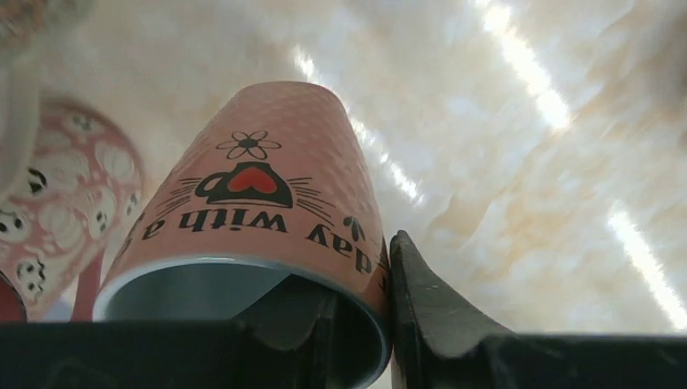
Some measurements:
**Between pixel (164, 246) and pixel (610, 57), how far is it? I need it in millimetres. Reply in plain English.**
The estimated distance from pixel (164, 246) to pixel (610, 57) is 233 millimetres.

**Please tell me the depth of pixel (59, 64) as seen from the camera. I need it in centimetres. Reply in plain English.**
The distance between the lens and pixel (59, 64) is 28.5 centimetres.

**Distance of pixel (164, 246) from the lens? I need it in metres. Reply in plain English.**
From where the picture was taken, pixel (164, 246) is about 0.094 metres away.

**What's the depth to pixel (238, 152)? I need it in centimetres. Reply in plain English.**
The z-distance from the camera to pixel (238, 152) is 11.6 centimetres.

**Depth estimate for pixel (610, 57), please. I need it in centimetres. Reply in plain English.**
Pixel (610, 57) appears at a camera distance of 23.1 centimetres.

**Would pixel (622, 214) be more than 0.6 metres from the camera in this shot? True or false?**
false

